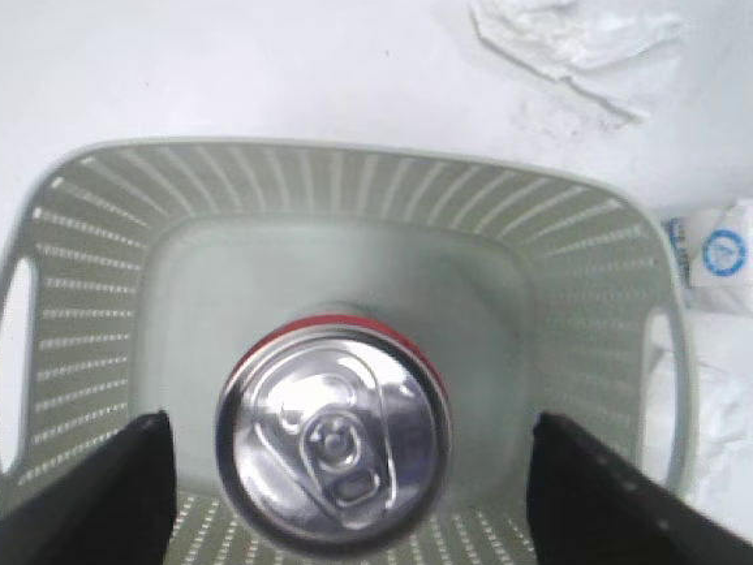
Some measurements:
Q1. Report the depth value at the basket at <170, 251>. Report lengths in m. Roughly is fine.
A1. 0.29

Q2. Sideways move to line up with the basket at <170, 251>, please. Report lengths in m. Roughly is fine. Count right as positive.
A2. -0.08

